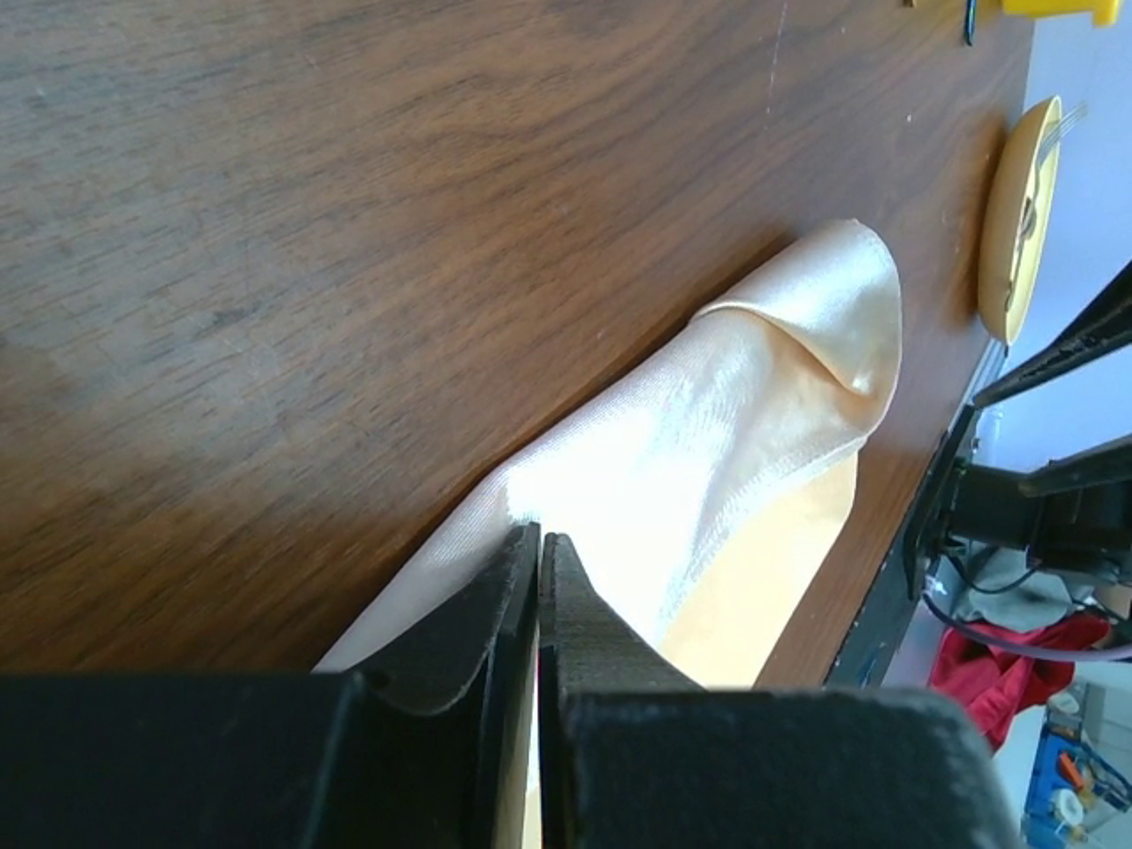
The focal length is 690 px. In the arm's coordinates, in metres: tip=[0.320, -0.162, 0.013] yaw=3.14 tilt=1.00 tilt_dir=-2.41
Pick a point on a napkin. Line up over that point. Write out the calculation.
Napkin: at (743, 405)
Spot straight below the gripper: (516, 535)
Offset right in the picture: about 0.088 m
Offset up in the picture: about 0.016 m
Picture right, in the arm's axes = (cos(yaw), sin(yaw)) = (cos(3.14), sin(3.14)) = (-1.000, 0.002)
Picture up, in the arm's axes = (-sin(yaw), cos(yaw)) = (-0.002, -1.000)
Move = offset right * picture right + offset up * picture up = 0.088 * (-1.000, 0.002) + 0.016 * (-0.002, -1.000) = (-0.088, -0.016) m
New position = tip + move = (0.320, -0.162) + (-0.088, -0.016) = (0.232, -0.178) m
Length of the move = sqrt((-0.088)^2 + (-0.016)^2) = 0.089 m
Lined up before moving (within 0.02 m)? 0.089 >= 0.02, so no
